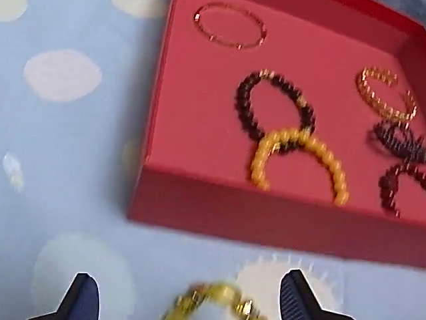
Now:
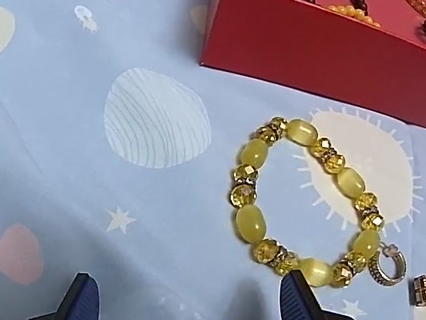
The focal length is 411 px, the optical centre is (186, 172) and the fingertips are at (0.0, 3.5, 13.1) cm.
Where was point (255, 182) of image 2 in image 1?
out of view
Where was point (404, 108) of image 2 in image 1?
[338, 250]
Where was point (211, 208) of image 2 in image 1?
out of view
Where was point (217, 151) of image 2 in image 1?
out of view
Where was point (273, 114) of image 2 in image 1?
[196, 280]
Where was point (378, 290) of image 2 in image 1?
out of view
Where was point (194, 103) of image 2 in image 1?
[119, 270]
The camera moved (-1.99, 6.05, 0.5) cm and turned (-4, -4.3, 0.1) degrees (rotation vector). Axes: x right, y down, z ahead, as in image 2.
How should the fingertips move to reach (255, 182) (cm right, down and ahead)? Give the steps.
Same point in image 1: out of view, so can't triangulate
Estimated depth: about 16.0 cm
Right of the camera = (x - centre x) * depth / focal length = (255 - 186) * 16.0 / 411 = 2.7 cm
Down from the camera = (y - centre y) * depth / focal length = (182 - 172) * 16.0 / 411 = 0.4 cm
Offset = (right, down, depth) - fingertips = (2.7, 0.4, 16.0) - (0.0, 3.5, 13.1) = (2.7, -3.1, 2.9) cm
Between the fingers? no
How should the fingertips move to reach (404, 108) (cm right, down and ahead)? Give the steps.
Same point in image 1: (338, 250)
Lens distortion: too large to triangulate
Estimated depth: about 19.3 cm
Right of the camera: about 11.5 cm
Down from the camera: about -3.3 cm
Offset = (right, down, depth) - fingertips = (11.5, -3.3, 19.3) - (0.0, 3.5, 13.1) = (11.5, -6.8, 6.2) cm
Between the fingers? no
